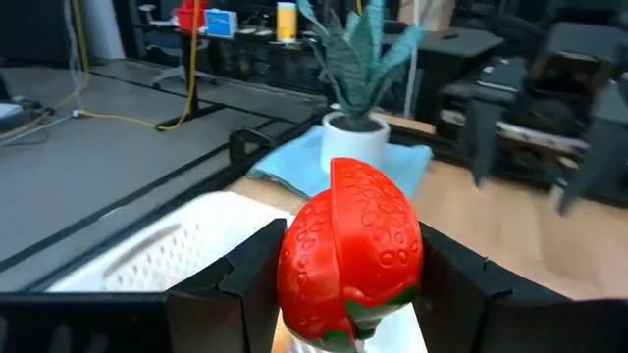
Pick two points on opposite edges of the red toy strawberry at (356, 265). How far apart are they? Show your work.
Physical size ≈ 3.5 cm
Opposite edges: (292, 225), (411, 300)
Size in pixels = √((411 - 292)² + (300 - 225)²) = 141 px
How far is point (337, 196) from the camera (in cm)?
8.1
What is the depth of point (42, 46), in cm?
325.6
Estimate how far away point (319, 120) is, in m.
0.644
